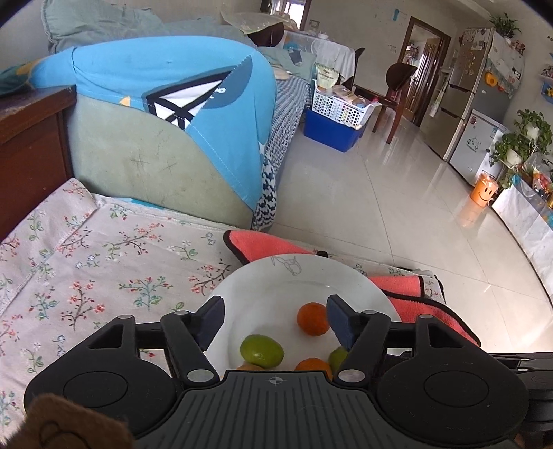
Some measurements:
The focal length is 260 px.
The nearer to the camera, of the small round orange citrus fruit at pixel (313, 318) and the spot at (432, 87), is the small round orange citrus fruit at pixel (313, 318).
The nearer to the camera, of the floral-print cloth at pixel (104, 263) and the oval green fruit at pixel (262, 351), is the oval green fruit.
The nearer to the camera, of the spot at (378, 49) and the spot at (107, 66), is the spot at (107, 66).
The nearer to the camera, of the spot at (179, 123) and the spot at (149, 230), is the spot at (179, 123).
